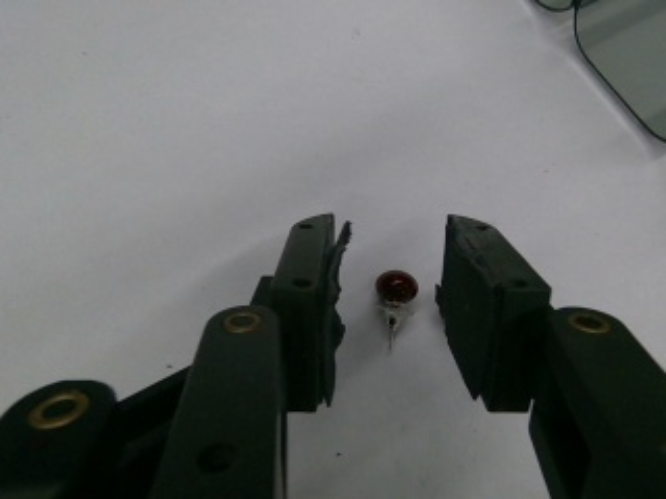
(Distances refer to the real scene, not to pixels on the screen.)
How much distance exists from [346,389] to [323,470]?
2.1 cm

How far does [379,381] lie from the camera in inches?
4.79

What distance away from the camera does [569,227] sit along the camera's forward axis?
5.23 inches

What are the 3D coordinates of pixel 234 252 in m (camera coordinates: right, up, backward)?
(-0.029, -0.001, -0.134)

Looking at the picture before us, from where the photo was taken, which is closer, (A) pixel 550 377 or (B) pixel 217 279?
(A) pixel 550 377

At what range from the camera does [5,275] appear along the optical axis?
0.13 m

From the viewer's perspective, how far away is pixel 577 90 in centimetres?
14.8

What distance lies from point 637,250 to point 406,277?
73 millimetres

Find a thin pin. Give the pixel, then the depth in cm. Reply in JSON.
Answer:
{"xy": [396, 287], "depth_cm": 12.2}

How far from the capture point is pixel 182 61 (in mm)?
155

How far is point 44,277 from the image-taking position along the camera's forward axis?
0.13m

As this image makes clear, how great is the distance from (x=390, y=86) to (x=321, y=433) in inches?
4.32

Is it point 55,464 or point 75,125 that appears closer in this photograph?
point 55,464

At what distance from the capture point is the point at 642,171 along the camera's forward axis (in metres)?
0.14

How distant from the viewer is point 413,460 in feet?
0.38

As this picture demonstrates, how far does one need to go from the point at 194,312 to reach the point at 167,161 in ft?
0.16

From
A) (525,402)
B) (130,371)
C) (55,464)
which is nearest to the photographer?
(55,464)

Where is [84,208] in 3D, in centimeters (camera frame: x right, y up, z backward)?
(-7.4, 1.2, -14.0)
